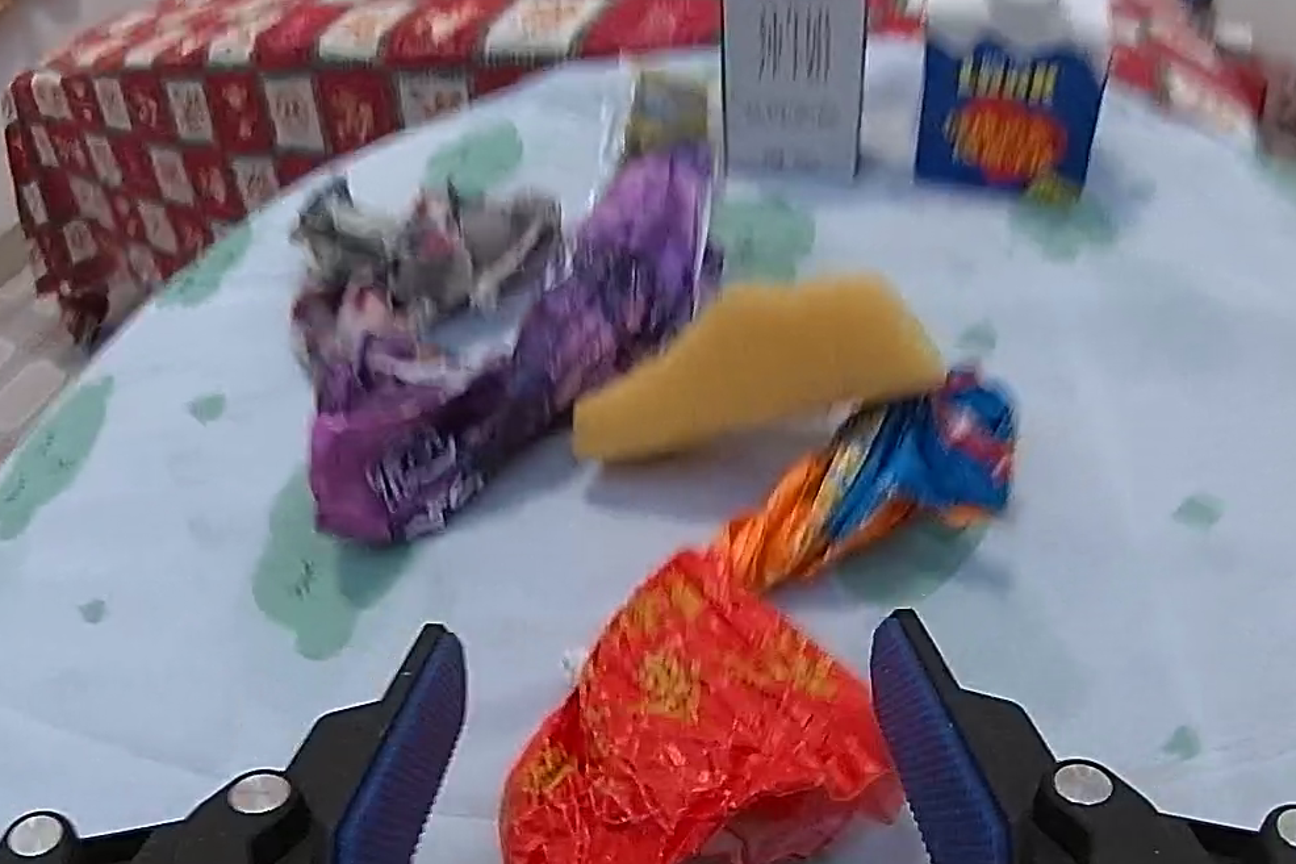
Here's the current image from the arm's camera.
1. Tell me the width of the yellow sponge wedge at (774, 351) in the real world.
3.2 cm
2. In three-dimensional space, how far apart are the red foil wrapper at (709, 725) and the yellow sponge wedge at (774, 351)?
8.6 cm
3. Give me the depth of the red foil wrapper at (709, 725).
12.7 cm
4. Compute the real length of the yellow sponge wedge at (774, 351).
8.3 cm
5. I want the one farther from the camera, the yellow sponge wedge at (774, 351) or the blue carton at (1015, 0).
the blue carton
